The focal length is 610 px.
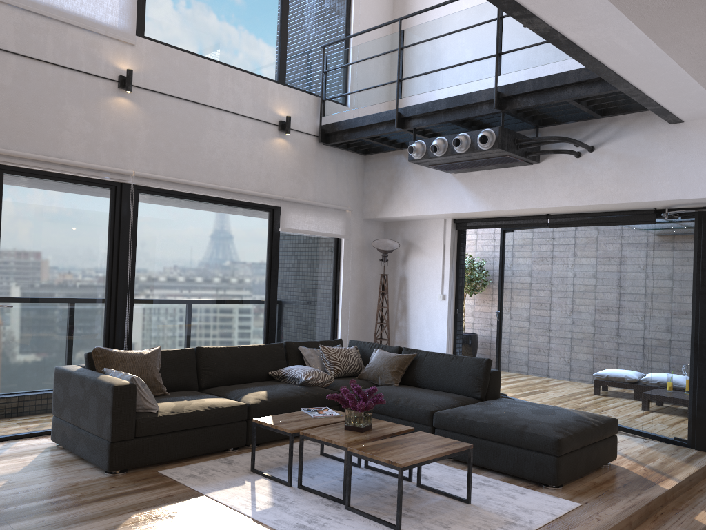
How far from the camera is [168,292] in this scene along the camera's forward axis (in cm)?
553

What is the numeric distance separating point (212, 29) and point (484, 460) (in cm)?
452

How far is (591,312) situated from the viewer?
6179mm

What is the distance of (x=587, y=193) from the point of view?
17.6 feet

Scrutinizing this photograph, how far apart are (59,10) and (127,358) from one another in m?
2.73

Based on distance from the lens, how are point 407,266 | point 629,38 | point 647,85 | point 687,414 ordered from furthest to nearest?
point 407,266
point 687,414
point 647,85
point 629,38

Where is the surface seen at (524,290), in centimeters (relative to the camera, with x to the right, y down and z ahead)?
(196, 18, 700)

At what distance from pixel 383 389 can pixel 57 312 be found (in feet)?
8.95

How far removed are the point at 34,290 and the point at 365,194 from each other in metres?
3.76

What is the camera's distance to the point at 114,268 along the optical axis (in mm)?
5132

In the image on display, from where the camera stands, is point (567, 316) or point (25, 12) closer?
point (25, 12)

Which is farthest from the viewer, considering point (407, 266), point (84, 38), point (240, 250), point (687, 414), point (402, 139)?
point (407, 266)

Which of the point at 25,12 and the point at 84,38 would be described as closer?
the point at 25,12

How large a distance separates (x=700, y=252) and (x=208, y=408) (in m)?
4.23

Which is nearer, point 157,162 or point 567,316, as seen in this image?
point 157,162

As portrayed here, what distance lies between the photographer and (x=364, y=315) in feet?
23.9

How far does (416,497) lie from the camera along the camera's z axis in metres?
3.68

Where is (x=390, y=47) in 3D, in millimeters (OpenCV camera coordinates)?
(371, -2239, 6032)

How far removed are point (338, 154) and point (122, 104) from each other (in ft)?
8.30

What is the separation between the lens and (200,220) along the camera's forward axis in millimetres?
5755

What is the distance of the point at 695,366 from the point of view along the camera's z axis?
5190mm

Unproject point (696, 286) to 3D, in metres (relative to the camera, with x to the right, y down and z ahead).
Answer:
(2.92, 0.10, 5.21)

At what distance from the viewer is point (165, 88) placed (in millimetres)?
5384
